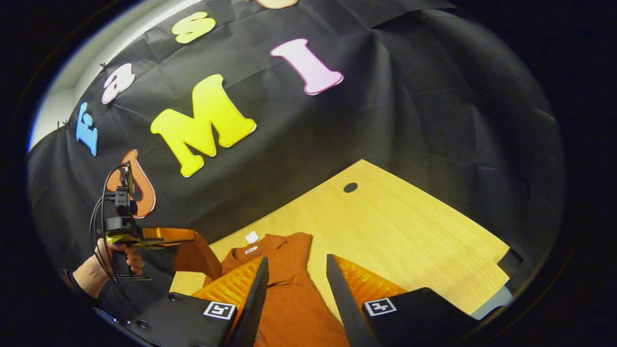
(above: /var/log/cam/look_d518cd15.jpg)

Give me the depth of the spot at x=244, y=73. 542 millimeters
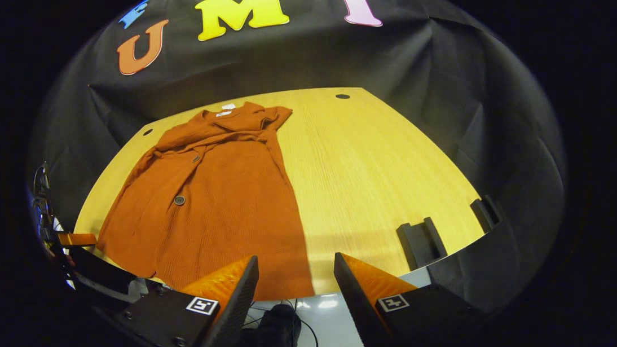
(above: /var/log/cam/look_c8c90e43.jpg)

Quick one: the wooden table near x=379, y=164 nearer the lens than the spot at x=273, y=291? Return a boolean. False
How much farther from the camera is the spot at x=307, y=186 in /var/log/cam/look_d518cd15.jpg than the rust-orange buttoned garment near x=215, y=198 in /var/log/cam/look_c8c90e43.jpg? 480 millimeters
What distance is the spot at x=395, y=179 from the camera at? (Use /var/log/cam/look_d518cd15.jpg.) 550 millimeters
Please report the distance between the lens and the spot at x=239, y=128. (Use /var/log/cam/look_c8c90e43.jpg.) 399 millimeters
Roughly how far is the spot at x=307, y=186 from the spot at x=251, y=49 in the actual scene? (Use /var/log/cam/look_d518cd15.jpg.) 681 millimeters
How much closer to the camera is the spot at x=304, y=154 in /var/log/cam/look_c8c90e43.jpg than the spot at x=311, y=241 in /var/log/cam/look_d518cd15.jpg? 139 millimeters
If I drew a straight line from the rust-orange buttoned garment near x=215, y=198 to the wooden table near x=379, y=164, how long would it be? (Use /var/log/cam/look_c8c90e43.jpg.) 296 millimeters
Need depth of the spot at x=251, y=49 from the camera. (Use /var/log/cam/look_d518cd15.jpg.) 522 millimeters
